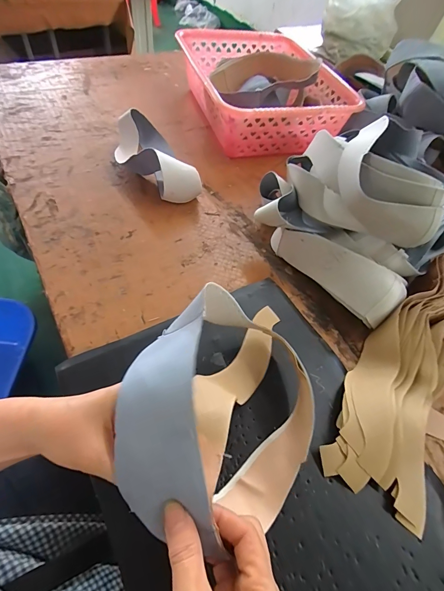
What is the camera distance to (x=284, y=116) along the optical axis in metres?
0.610

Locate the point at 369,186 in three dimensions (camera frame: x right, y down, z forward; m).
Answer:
(0.199, -0.147, 0.430)

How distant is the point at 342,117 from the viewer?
0.651m

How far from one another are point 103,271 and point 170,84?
0.635 m

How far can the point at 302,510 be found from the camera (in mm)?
312

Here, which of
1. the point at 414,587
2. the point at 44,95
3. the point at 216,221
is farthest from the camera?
the point at 44,95

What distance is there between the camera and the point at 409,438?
1.106ft

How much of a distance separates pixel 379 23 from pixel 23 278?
1360 millimetres

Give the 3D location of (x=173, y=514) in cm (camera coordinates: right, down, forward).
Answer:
(-3.4, 15.1, 22.1)

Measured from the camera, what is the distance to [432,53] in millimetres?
670

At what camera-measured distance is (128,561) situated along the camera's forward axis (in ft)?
1.296

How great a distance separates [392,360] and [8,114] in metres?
0.863

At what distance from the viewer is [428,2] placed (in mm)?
858

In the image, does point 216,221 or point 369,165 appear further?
point 216,221

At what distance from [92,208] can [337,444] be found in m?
0.508

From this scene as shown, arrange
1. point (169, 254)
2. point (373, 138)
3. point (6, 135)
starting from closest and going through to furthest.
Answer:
point (373, 138), point (169, 254), point (6, 135)

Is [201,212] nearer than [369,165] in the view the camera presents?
No

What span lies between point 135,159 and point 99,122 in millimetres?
212

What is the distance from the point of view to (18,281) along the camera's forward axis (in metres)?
1.171

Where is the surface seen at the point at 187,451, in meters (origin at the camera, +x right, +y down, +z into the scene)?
(-0.025, 0.110, 0.226)

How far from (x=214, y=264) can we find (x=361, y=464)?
328mm

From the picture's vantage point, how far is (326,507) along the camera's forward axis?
0.316 m
